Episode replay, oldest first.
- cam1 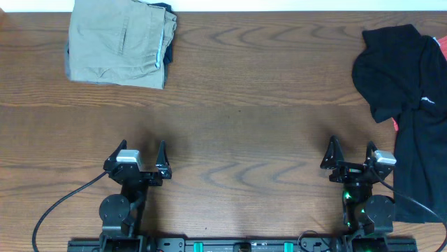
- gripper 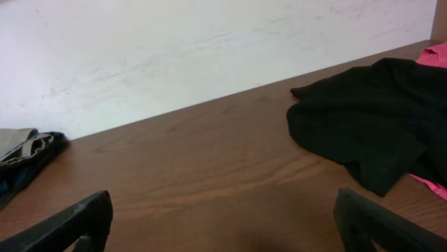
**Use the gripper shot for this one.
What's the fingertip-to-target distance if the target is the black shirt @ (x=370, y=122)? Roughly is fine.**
approximately 33 centimeters

